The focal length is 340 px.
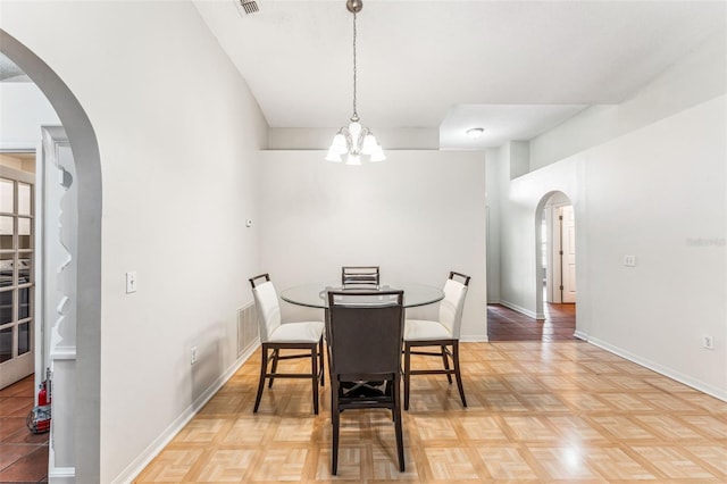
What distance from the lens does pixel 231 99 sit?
10.3 feet

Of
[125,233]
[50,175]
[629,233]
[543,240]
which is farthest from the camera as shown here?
[543,240]

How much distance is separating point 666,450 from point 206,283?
321 cm

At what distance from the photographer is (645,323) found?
3346mm

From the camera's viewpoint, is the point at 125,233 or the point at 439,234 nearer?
the point at 125,233

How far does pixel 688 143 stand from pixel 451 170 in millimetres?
2171

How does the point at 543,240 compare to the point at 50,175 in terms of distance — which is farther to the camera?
the point at 543,240

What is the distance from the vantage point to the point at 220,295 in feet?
9.57

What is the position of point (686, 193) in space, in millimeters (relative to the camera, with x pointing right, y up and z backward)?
(2813, 420, -2918)

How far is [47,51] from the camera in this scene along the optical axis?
4.12 feet

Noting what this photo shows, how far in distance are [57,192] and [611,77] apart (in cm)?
485

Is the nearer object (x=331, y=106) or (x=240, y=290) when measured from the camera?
(x=240, y=290)

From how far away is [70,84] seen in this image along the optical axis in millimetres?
1365

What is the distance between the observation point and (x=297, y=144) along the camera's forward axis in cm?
485

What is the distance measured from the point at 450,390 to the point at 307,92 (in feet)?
11.1

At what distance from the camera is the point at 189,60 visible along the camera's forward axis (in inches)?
91.4

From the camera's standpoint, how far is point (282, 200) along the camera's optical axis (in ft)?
14.0

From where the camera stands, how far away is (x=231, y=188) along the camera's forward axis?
317 centimetres

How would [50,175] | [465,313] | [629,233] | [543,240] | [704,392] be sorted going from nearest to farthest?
[50,175]
[704,392]
[629,233]
[465,313]
[543,240]

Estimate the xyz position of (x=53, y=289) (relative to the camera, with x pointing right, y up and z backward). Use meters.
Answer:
(-2.27, -0.34, -2.45)

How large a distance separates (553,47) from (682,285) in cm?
240

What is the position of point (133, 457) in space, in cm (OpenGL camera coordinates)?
(-120, -113, -175)

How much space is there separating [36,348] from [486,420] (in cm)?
346
